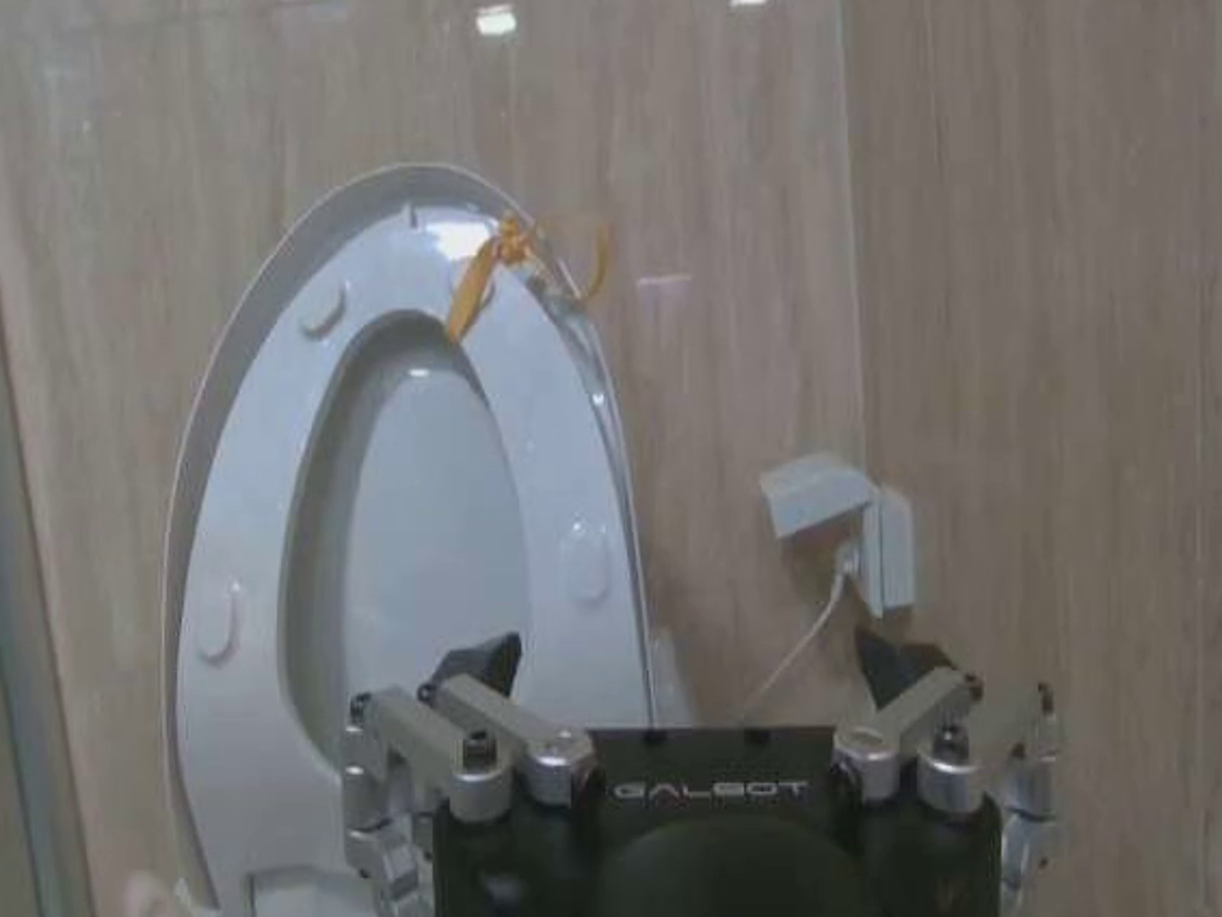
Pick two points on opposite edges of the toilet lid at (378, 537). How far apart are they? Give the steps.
Physical span ≈ 37.9 cm
Opposite edges: (169, 564), (628, 505)
Span in the image = √((628 - 169)² + (564 - 505)²) = 463 px
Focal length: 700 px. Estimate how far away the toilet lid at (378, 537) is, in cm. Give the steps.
Distance = focal length × physical span / span in the image = 700 × 37.9 / 463 = 57.3 cm
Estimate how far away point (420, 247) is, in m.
0.619
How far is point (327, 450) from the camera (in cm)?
60.0
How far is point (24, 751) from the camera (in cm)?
87.3
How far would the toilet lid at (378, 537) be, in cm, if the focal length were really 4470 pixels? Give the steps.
Distance = focal length × physical span / span in the image = 4470 × 37.9 / 463 = 365.9 cm
